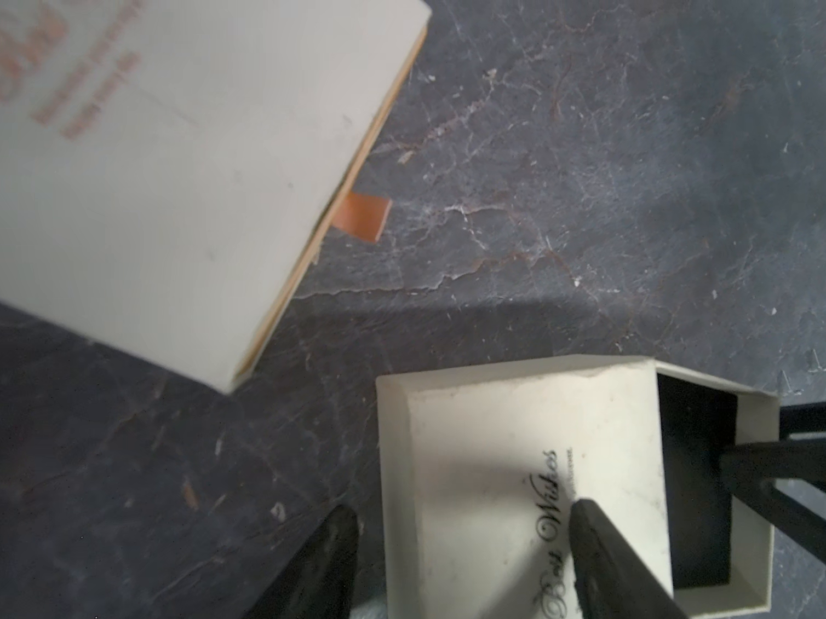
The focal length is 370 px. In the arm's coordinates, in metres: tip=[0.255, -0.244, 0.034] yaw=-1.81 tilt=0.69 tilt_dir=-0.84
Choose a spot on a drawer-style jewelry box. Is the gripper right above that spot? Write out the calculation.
Drawer-style jewelry box: pixel (498, 483)
Going straight down, the gripper lands at: (460, 526)
Offset right in the image: about 0.005 m
Offset up in the image: about 0.013 m
Image right, in the arm's axes = (cos(yaw), sin(yaw)) = (cos(-1.81), sin(-1.81)) = (-0.237, -0.972)
Image up, in the arm's axes = (-sin(yaw), cos(yaw)) = (0.972, -0.237)
Move = offset right * image right + offset up * image up = 0.005 * (-0.237, -0.972) + 0.013 * (0.972, -0.237) = (0.011, -0.008) m
Target = tip + move = (0.255, -0.244) + (0.011, -0.008) = (0.266, -0.252) m
Distance to move = sqrt(0.011^2 + (-0.008)^2) = 0.014 m
Lined up (within 0.02 m)? 0.014 < 0.02, so yes
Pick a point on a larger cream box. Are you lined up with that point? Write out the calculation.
Larger cream box: pixel (128, 170)
Going straight down, the gripper lands at: (460, 526)
Offset right in the image: about -0.068 m
Offset up in the image: about 0.071 m
Image right, in the arm's axes = (cos(yaw), sin(yaw)) = (cos(-1.81), sin(-1.81)) = (-0.237, -0.972)
Image up, in the arm's axes = (-sin(yaw), cos(yaw)) = (0.972, -0.237)
Move = offset right * image right + offset up * image up = -0.068 * (-0.237, -0.972) + 0.071 * (0.972, -0.237) = (0.085, 0.049) m
Target = tip + move = (0.255, -0.244) + (0.085, 0.049) = (0.340, -0.195) m
Distance to move = sqrt(0.085^2 + 0.049^2) = 0.098 m
Lined up (within 0.02 m)? 0.098 >= 0.02, so no
